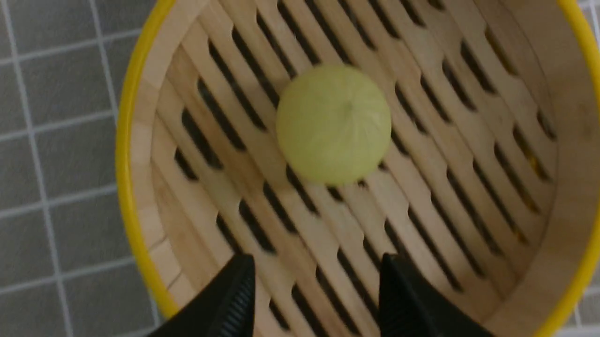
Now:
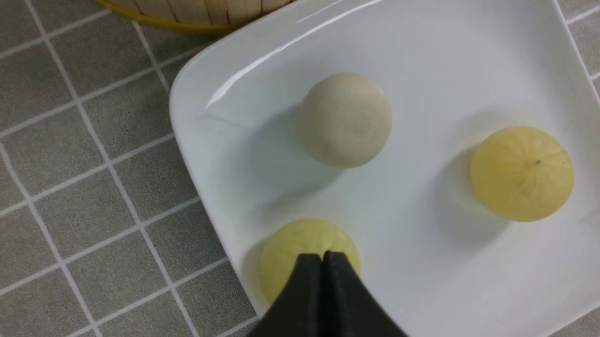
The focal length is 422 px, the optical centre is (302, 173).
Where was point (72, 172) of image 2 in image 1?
out of view
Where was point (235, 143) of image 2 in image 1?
out of view
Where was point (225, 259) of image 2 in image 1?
out of view
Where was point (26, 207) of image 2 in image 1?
out of view
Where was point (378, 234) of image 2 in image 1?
out of view
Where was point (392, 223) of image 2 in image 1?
out of view
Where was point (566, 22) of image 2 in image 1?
out of view
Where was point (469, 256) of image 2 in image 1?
out of view
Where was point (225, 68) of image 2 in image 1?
out of view
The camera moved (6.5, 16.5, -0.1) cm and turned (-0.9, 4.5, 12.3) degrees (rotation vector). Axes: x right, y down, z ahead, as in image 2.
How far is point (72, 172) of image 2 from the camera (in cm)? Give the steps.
Same point in image 1: out of view, so can't triangulate
Depth by eye ≈ 24.7 cm
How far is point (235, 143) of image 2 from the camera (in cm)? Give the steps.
Same point in image 1: out of view, so can't triangulate
Depth by eye ≈ 24.9 cm
